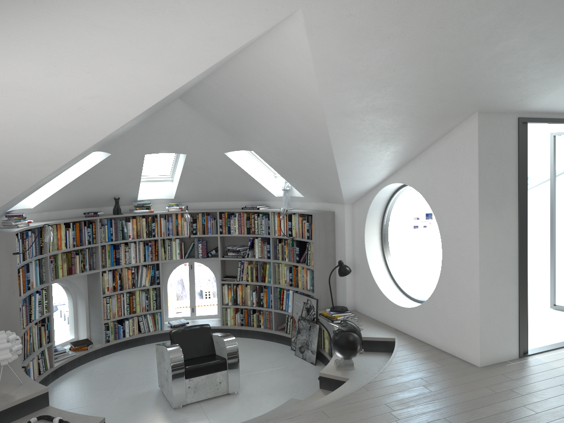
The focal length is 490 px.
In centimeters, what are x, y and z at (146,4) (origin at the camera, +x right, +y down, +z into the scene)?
(-71, -101, 256)

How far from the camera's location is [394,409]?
3.92 m

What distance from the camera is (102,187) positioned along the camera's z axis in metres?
6.97

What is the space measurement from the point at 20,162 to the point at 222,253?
172 inches

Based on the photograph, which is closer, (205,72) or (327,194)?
(205,72)

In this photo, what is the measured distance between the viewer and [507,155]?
476cm

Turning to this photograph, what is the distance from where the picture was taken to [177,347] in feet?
18.3

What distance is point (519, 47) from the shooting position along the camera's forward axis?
3648 mm

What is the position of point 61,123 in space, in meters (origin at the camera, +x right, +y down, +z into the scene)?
(-1.57, -0.52, 3.46)

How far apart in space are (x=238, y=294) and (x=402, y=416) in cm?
436

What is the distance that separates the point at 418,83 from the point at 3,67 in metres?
2.91

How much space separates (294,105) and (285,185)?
126 inches

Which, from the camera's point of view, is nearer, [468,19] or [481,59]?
[468,19]

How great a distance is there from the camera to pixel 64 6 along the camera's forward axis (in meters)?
2.47

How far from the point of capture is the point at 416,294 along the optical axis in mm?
21767

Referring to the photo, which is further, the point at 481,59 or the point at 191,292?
the point at 191,292

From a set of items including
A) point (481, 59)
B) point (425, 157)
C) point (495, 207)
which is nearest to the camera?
point (481, 59)

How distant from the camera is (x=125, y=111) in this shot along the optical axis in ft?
11.4

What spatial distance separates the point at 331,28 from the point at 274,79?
0.98m

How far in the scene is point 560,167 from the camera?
3471 cm

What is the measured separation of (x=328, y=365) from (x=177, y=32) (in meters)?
3.88

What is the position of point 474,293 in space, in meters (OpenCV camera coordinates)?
(1.87, 0.93, 4.73)

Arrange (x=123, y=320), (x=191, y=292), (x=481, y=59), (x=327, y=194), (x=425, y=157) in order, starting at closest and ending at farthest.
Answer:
(x=481, y=59) → (x=425, y=157) → (x=327, y=194) → (x=123, y=320) → (x=191, y=292)
